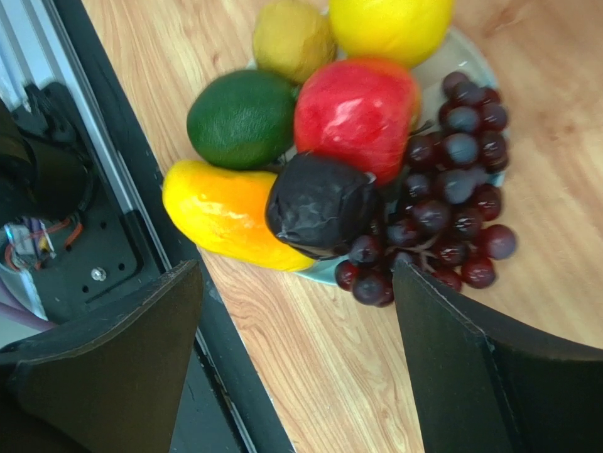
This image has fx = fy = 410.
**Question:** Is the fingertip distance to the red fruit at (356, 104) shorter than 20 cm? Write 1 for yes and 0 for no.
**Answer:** 1

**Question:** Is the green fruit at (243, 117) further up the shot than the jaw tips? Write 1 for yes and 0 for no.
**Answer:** 1.

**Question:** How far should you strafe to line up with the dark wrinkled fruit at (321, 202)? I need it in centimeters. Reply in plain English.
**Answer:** 1.3 cm to the right, more or less.

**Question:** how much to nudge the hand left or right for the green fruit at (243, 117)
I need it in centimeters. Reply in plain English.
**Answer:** Estimate: 3.4 cm to the left.

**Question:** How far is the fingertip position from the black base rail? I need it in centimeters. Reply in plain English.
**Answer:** 26.4 cm away.

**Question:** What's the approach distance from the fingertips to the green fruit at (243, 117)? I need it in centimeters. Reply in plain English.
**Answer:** 13.1 cm.

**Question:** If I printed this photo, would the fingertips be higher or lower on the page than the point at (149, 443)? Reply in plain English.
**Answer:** In the photo, the fingertips appear higher than the point at (149, 443).

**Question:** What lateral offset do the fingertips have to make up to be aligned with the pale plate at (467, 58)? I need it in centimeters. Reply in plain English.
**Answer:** It comes to 11.9 cm to the right.

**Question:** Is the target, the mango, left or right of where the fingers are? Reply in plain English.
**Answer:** The mango? left.

